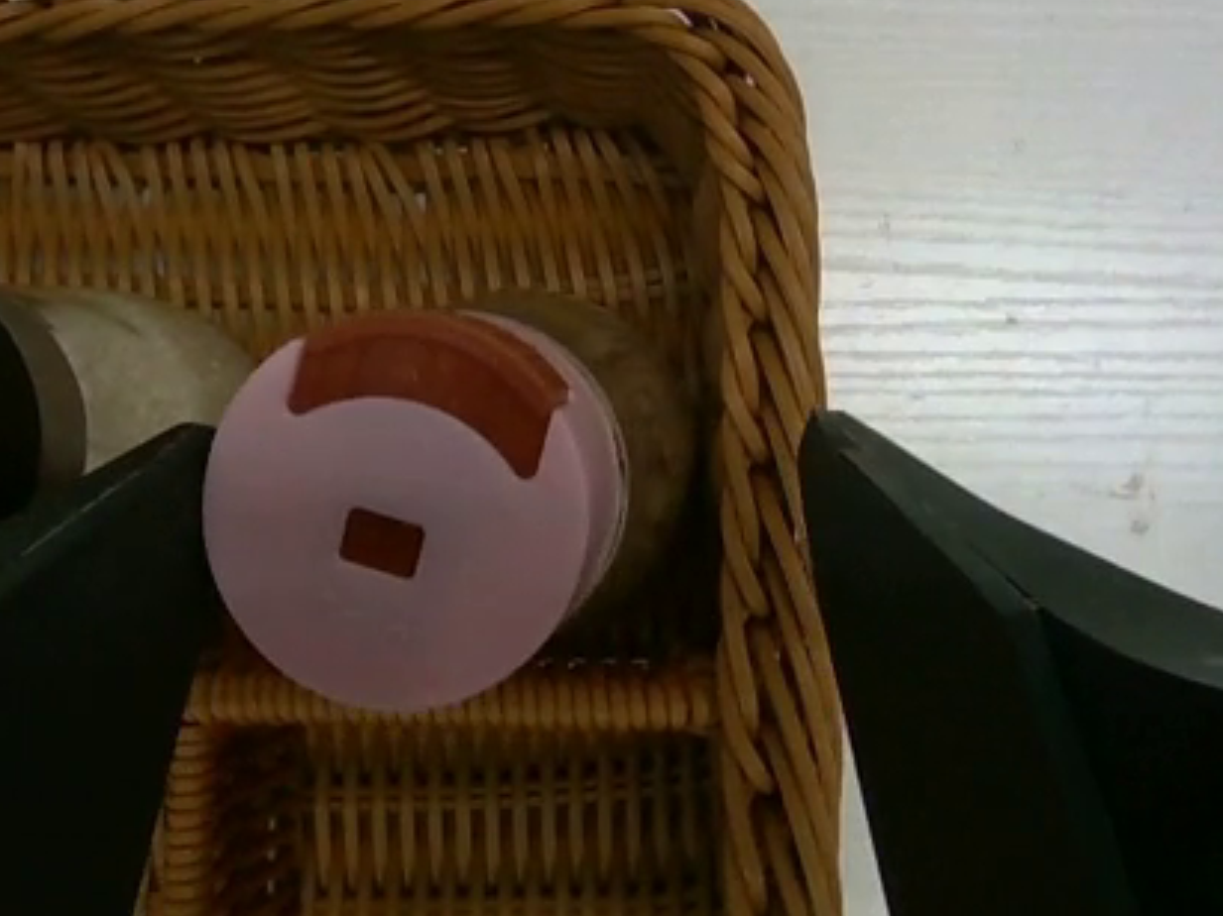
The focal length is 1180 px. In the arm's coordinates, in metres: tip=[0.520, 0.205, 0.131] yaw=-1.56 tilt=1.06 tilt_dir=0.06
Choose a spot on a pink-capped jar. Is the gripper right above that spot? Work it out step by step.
Pink-capped jar: at (412, 510)
Going straight down, the gripper lands at: (510, 447)
Gap right in the image ≈ -0.010 m
Gap up in the image ≈ -0.008 m
Image right, in the arm's axes = (cos(yaw), sin(yaw)) = (cos(-1.56), sin(-1.56)) = (0.011, -1.000)
Image up, in the arm's axes = (-sin(yaw), cos(yaw)) = (1.000, 0.011)
Move = gap right × image right + gap up × image up = -0.010 × (0.011, -1.000) + (-0.008) × (1.000, 0.011) = (-0.008, 0.010) m
Goal = tip + move = (0.520, 0.205) + (-0.008, 0.010) = (0.512, 0.215) m
Length of the move = √((-0.008)² + 0.010²) = 0.013 m
Lined up (within 0.02 m)? 0.013 < 0.02, so yes
